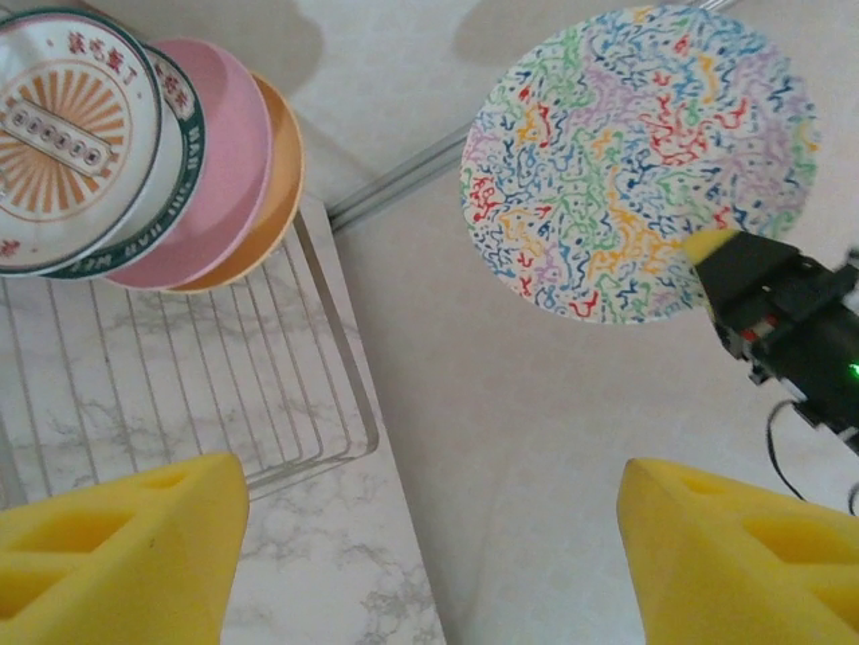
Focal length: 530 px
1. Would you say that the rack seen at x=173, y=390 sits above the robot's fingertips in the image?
Yes.
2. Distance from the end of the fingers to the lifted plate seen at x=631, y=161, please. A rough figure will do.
Approximately 37 centimetres.
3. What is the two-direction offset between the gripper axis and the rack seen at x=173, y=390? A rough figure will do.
Left: 23 centimetres / down: 21 centimetres.
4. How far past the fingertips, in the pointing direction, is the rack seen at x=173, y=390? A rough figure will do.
Approximately 30 centimetres.
